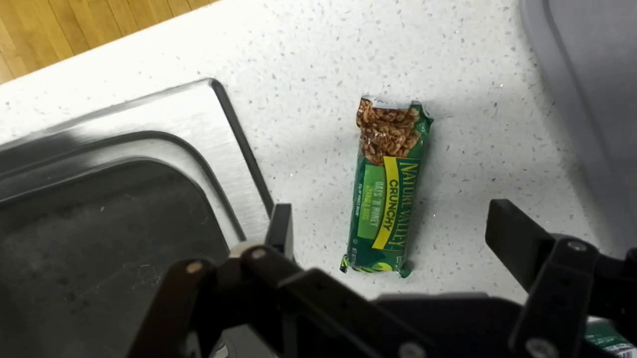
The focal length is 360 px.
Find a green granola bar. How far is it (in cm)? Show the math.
Position in the image: (394, 126)
Opposite edges: (378, 271), (396, 105)
Apparent span = sqrt((396 - 378)^2 + (271 - 105)^2) = 167 px
Physical span ≈ 11.5 cm
Depth = focal length * physical span / apparent span = 360 * 11.5 / 167 = 24.8 cm
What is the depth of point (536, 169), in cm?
24.7
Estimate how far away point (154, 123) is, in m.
0.26
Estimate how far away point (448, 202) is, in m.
0.26
